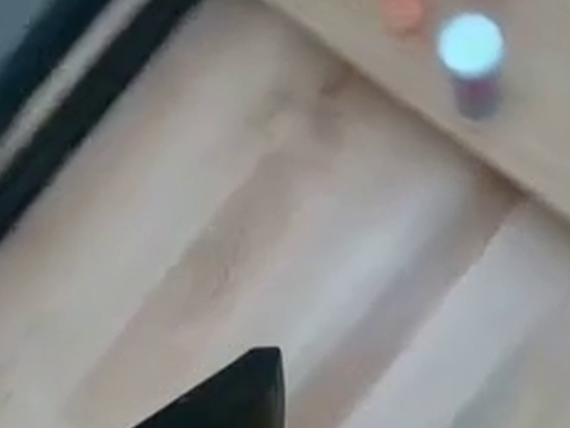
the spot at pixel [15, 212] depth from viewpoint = 48.6 centimeters.
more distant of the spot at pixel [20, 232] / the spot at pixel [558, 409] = The spot at pixel [20, 232].
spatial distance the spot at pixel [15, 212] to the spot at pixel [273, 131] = 16.0 centimeters.
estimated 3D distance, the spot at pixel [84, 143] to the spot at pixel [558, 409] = 31.0 centimeters.
